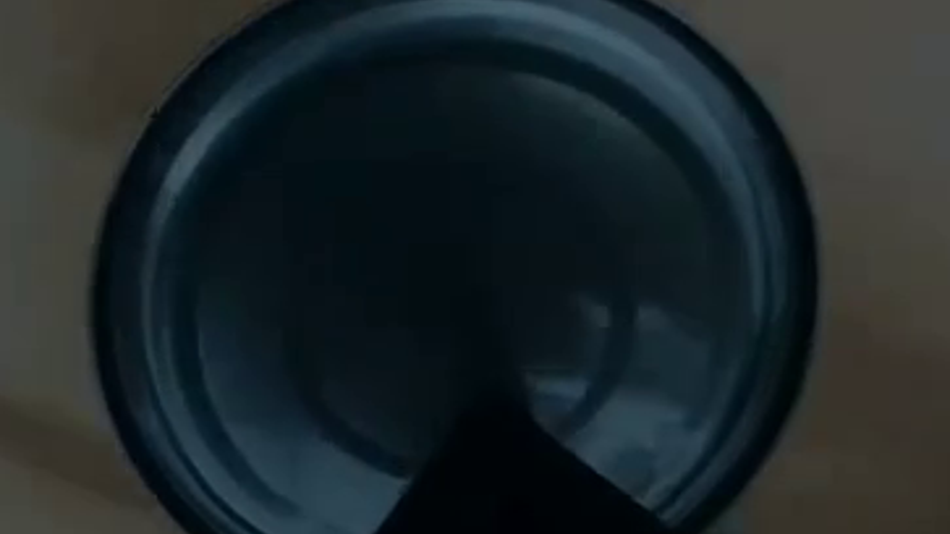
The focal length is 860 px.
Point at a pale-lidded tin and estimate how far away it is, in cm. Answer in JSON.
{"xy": [359, 218], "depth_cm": 11.6}
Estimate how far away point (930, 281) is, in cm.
12.8
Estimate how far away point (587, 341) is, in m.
0.123
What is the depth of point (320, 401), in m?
0.125
